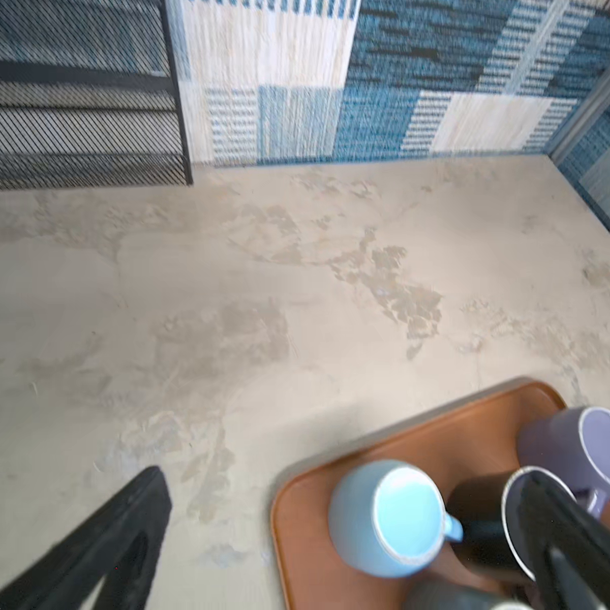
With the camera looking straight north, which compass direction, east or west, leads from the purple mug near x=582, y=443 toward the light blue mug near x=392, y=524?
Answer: West.
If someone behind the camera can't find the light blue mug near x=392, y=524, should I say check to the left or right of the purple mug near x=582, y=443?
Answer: Left.
